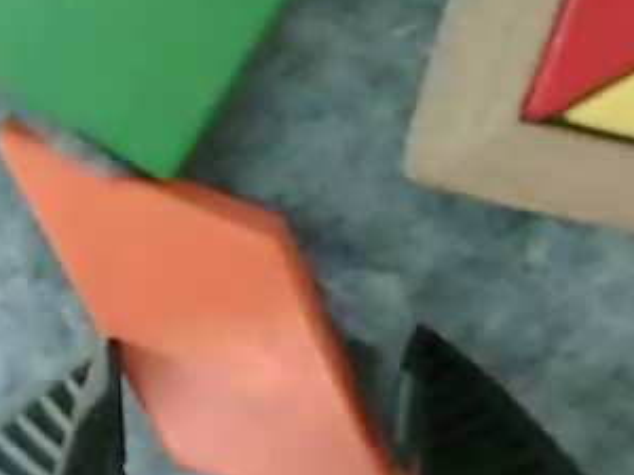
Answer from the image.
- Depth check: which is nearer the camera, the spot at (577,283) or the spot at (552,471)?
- the spot at (552,471)
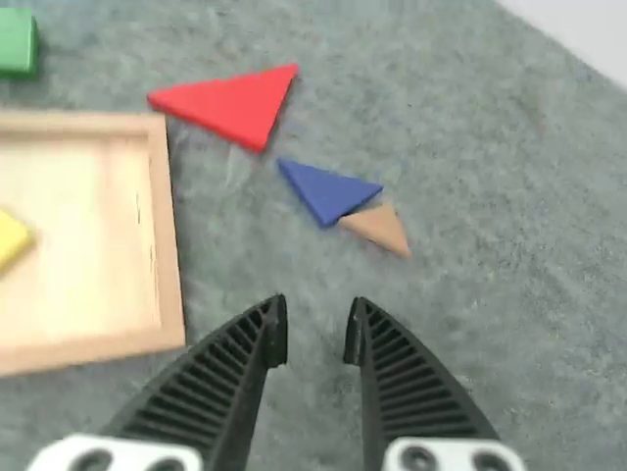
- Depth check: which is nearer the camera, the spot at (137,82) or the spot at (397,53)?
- the spot at (137,82)
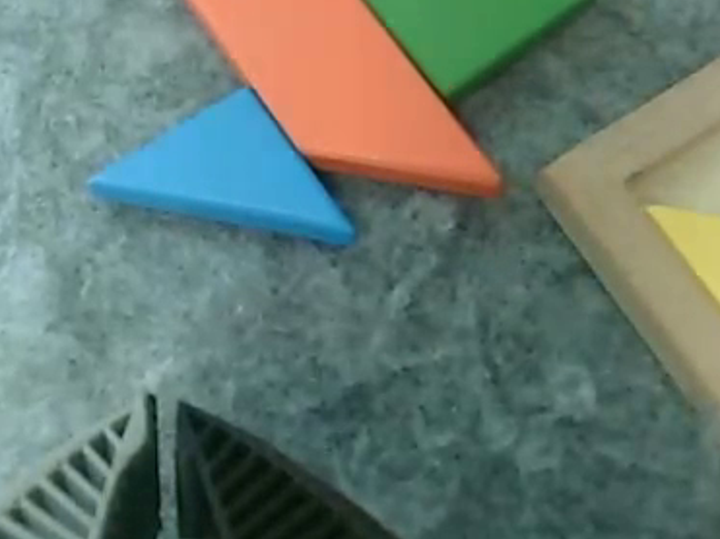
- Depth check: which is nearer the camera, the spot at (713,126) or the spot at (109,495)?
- the spot at (109,495)
